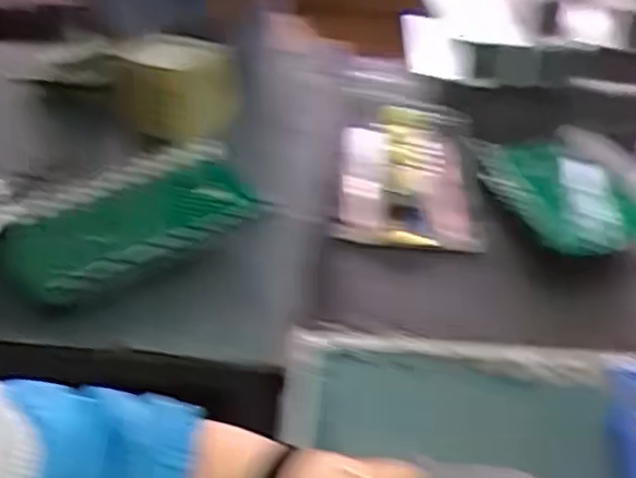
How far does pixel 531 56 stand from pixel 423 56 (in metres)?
0.34

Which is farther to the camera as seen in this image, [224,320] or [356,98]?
[356,98]

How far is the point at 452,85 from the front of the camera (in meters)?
1.02

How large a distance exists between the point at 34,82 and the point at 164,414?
0.75 m

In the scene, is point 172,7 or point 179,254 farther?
point 172,7

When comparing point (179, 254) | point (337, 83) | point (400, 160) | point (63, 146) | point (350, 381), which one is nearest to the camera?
point (350, 381)

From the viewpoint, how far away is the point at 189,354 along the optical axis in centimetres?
62.0

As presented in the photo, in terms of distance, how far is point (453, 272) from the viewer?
2.371ft

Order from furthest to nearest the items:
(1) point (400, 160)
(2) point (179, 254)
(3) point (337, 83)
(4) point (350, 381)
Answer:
(3) point (337, 83) → (1) point (400, 160) → (2) point (179, 254) → (4) point (350, 381)

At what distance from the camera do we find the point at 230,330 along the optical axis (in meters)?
0.63

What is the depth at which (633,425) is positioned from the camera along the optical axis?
53.2 cm

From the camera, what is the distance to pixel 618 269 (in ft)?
2.33

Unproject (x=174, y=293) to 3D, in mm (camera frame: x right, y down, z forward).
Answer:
(-137, 52, 664)

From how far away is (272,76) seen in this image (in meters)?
1.16

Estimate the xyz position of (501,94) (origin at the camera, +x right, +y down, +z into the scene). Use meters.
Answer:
(0.272, -0.214, 1.033)

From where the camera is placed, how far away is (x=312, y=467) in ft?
1.23

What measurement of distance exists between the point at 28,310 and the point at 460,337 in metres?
0.40

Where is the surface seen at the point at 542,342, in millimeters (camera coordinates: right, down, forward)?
(213, 98, 661)

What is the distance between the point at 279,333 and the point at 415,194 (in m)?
0.25

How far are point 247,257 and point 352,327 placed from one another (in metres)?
0.13

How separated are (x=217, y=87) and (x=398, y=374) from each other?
0.52m

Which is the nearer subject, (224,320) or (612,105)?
(224,320)

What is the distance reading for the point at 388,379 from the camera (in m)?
0.61
